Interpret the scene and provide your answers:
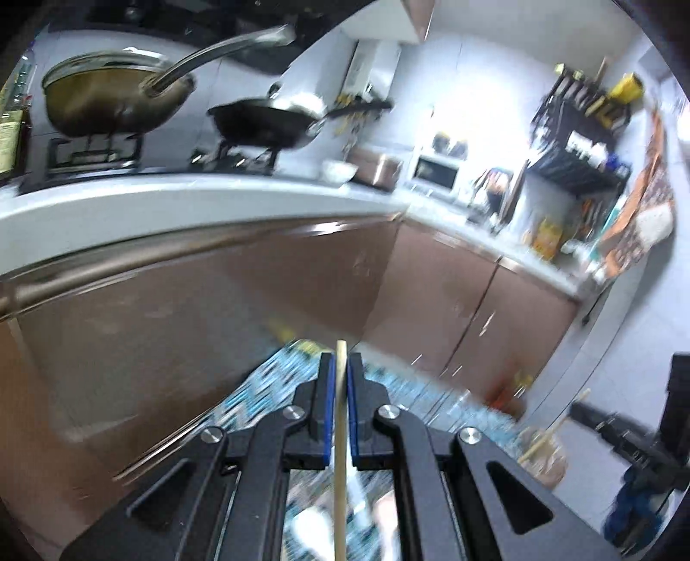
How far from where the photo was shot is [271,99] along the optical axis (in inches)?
19.86

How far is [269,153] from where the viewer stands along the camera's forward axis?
0.625m

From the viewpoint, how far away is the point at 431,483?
0.163 feet

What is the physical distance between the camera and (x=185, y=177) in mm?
249

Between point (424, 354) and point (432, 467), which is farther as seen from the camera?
point (424, 354)

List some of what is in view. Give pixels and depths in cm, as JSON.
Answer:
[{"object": "wooden chopstick", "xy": [340, 431], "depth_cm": 11.0}, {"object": "white counter", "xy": [173, 202], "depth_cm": 20.8}, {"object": "zigzag cloth", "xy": [275, 380], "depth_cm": 48.1}]

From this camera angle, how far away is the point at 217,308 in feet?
1.123

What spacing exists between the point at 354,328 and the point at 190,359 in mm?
853

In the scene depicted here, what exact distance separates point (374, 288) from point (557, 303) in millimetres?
832

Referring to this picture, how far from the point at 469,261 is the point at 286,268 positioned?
0.835 metres

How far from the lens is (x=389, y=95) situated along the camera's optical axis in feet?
4.561

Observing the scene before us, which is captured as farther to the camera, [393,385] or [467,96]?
[467,96]

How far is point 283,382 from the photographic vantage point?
48.4 cm

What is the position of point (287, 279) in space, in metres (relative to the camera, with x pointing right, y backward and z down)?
(-0.098, -0.480, -0.021)

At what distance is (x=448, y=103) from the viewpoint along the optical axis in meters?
1.271

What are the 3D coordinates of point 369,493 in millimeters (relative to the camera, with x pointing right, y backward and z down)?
(43, -313, 304)

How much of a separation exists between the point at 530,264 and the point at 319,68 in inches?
51.40

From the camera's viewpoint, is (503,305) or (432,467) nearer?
(432,467)
